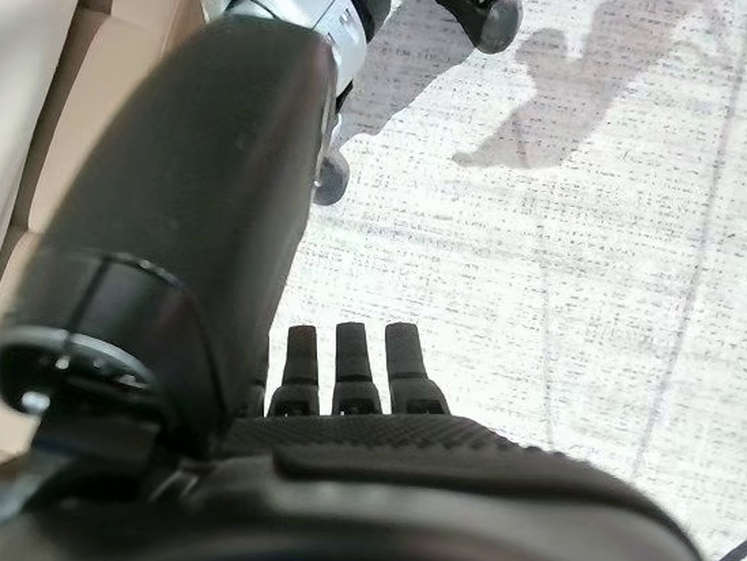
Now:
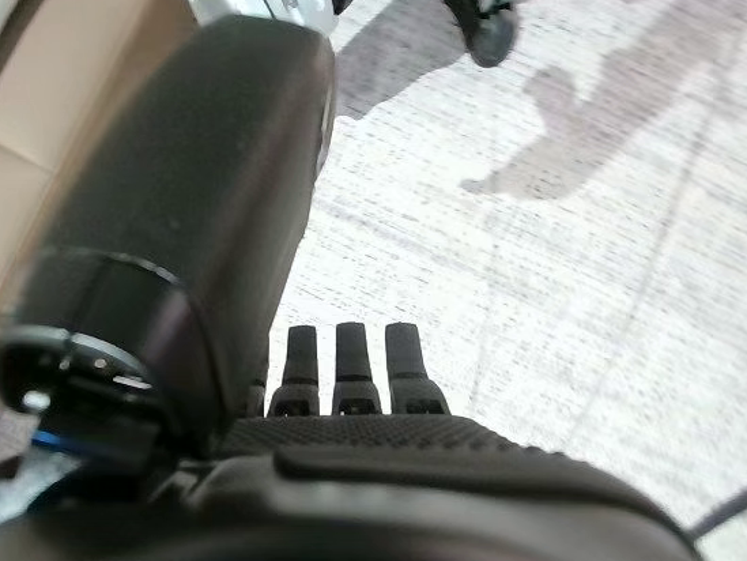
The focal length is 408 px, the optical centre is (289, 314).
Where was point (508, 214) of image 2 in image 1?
[545, 191]
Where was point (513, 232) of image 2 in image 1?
[555, 208]
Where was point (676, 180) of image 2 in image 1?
[719, 119]
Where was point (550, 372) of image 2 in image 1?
[628, 344]
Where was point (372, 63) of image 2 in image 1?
[374, 77]
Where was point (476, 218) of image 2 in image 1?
[513, 203]
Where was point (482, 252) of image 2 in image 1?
[526, 235]
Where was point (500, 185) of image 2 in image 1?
[530, 165]
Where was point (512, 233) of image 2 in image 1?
[554, 210]
